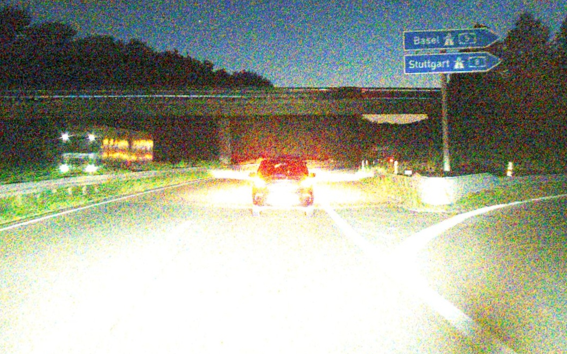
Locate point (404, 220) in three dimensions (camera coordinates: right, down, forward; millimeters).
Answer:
(3010, 1027, 21766)

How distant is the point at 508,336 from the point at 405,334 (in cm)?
87

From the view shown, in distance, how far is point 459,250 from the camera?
48.6ft

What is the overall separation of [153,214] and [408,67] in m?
14.9

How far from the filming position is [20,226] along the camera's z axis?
59.3 ft

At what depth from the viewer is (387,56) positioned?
3382cm

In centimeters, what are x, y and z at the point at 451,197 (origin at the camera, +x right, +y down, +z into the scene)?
(517, 59, 2689)

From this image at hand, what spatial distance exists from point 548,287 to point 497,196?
20.2 m

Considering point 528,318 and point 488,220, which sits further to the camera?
point 488,220

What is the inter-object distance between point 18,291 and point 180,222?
1015cm

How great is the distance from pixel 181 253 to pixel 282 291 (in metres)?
4.05

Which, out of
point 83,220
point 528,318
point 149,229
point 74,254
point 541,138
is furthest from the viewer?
point 541,138

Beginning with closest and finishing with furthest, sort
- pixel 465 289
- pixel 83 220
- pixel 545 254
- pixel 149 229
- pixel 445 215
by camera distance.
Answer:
pixel 465 289, pixel 545 254, pixel 149 229, pixel 83 220, pixel 445 215

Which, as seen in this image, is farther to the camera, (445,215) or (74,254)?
(445,215)

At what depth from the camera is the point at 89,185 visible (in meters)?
32.6

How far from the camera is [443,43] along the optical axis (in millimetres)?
33670

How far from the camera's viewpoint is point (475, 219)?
22.9 metres

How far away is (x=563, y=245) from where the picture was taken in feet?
53.3

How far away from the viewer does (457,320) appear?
829 centimetres

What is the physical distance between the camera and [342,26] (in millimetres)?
33746

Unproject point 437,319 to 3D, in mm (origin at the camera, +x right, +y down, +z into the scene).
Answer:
(1466, 1298, 8362)

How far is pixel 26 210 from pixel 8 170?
118 centimetres
